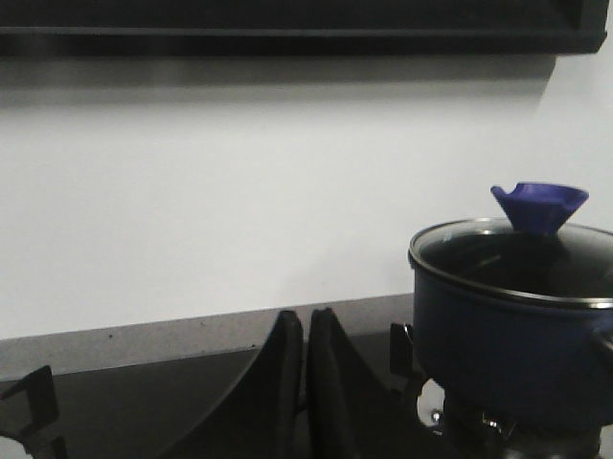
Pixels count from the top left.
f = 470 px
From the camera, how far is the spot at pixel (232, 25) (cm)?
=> 44.9
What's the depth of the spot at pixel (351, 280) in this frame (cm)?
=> 61.0
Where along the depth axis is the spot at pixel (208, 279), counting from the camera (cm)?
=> 56.7
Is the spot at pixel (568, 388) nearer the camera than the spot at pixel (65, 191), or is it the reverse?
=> spot at pixel (568, 388)
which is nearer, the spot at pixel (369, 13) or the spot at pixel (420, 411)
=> spot at pixel (420, 411)
